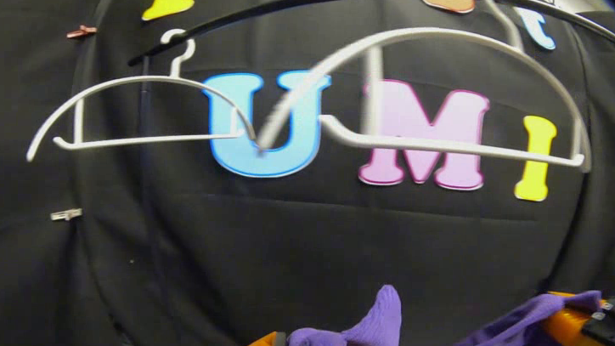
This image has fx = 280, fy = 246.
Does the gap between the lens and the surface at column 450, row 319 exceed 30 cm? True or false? true
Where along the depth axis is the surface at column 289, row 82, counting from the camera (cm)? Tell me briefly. Somewhere near 66.9 cm.
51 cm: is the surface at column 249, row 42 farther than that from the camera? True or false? true
